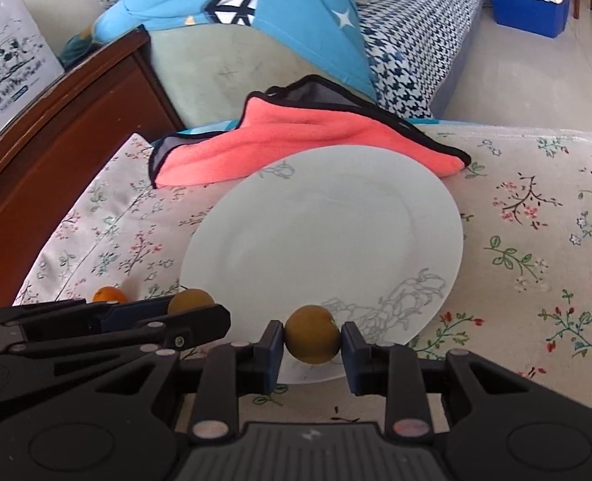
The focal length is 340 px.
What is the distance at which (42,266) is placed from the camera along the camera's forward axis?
0.329m

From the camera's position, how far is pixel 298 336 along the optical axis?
13.4 centimetres

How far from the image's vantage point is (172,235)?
12.34 inches

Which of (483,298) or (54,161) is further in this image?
(54,161)

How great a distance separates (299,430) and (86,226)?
40.9 cm

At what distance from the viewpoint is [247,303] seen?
0.743 feet

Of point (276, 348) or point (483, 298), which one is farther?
point (483, 298)

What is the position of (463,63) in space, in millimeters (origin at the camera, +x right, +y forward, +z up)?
(491, 824, 530)

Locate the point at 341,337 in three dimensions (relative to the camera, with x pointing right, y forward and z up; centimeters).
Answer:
(1.8, 13.2, -3.9)

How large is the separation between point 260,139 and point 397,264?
19.0cm

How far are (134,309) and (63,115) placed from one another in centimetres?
33.3

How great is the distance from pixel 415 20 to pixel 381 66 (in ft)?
0.825

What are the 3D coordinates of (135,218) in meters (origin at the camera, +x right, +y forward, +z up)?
(-0.187, 0.366, 0.027)

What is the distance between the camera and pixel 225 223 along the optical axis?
0.920ft

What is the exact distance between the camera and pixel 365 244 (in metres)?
0.227

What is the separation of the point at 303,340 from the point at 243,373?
0.150 ft

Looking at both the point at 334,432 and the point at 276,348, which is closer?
the point at 334,432

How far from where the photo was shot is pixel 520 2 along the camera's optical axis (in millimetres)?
985

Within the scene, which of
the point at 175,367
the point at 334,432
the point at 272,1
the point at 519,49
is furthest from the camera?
the point at 519,49

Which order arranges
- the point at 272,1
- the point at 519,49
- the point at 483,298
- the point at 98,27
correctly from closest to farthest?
1. the point at 483,298
2. the point at 272,1
3. the point at 98,27
4. the point at 519,49

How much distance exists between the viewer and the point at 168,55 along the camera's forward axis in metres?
0.410

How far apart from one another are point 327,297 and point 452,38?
0.814 m

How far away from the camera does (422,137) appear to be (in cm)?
25.7
